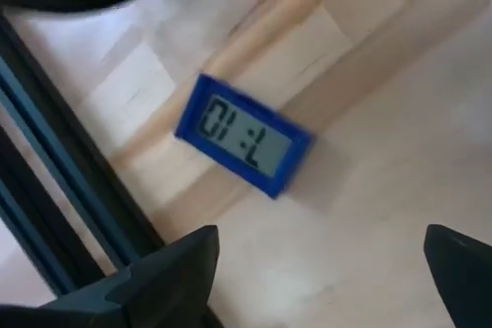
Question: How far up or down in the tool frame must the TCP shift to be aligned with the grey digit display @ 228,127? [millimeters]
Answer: up: 27 mm

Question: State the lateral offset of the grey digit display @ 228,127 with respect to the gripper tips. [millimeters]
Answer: left: 42 mm

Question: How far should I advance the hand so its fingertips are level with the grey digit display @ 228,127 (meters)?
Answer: 0.057 m

